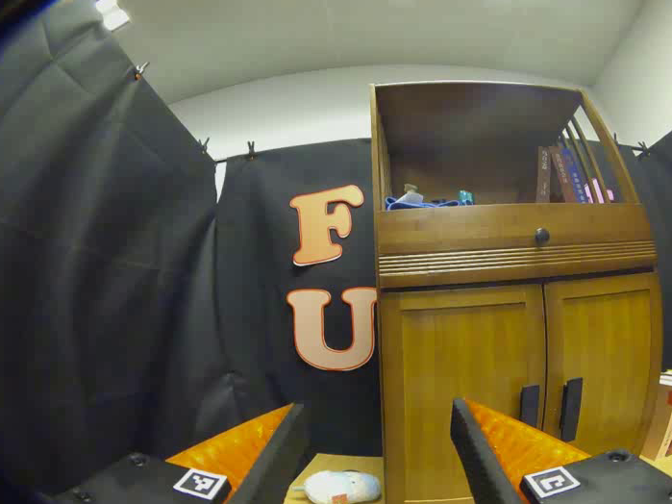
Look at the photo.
**I'm trying to tell which is farther from the camera, pixel (583, 387) or the soft toy at (339, 490).**
The soft toy at (339, 490) is farther.

**Can you tell how far pixel (300, 171) is from the camera? Roughly is fine.**
I'd say 121 cm.

**Would you say pixel (507, 449) or pixel (348, 217) is farther from the camera?**
Pixel (348, 217) is further.

**Between pixel (300, 171) and the soft toy at (339, 490), what's the distance? Roughly is fine.**
122 cm or so.

**distance camera pixel (510, 239)
Roughly is fine.**
Estimated at 45 cm.

**Distance of pixel (395, 106) relative to pixel (348, 217)? Roughly is fine.**
approx 47 cm

**From where this photo was taken, how far away is pixel (246, 90)? Roughly is fine.**
Close to 223 cm.

**Next, the distance between pixel (583, 387) and pixel (510, 239). Roughly is fine.**
Straight line: 32 cm.

